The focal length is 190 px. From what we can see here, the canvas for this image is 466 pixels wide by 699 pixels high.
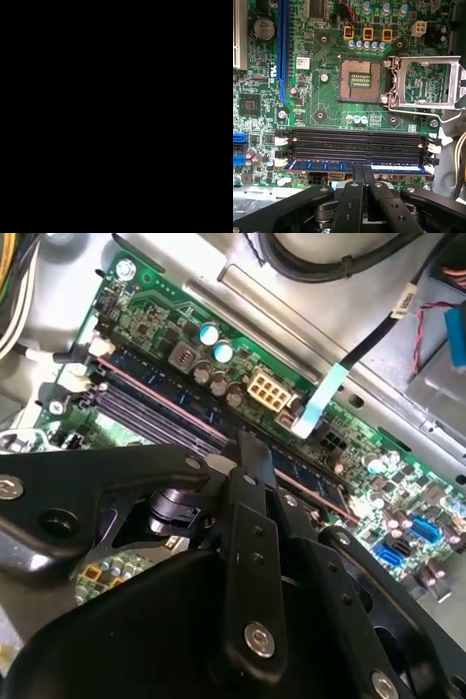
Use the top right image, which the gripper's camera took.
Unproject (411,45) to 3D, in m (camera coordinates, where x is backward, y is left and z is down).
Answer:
(-0.191, -0.062, -0.070)

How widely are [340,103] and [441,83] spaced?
0.344ft

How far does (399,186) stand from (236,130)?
0.184 metres

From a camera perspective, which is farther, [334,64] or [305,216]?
[334,64]

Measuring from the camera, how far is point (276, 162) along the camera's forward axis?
184 mm

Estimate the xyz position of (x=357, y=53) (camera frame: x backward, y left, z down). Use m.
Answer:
(-0.190, -0.007, -0.063)

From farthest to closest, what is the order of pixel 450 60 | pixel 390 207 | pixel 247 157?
pixel 247 157 → pixel 450 60 → pixel 390 207

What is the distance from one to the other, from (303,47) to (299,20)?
26 mm

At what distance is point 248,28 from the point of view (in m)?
0.184

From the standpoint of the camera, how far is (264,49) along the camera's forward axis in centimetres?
18.9

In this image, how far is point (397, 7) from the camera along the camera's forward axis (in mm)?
187

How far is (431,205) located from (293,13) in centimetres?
19.5

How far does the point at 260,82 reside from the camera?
0.192 metres

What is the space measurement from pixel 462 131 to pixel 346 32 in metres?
0.163

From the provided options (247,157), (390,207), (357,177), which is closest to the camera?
(390,207)

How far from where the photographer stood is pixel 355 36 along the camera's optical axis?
18.8 cm

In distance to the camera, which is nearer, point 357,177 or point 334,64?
point 357,177

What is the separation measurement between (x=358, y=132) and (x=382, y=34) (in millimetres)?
98

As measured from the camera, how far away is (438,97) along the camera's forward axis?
19.8 centimetres

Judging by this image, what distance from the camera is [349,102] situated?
196mm

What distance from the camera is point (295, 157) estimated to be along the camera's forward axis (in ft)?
0.633

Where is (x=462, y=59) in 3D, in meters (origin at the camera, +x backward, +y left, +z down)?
(-0.183, -0.109, -0.054)
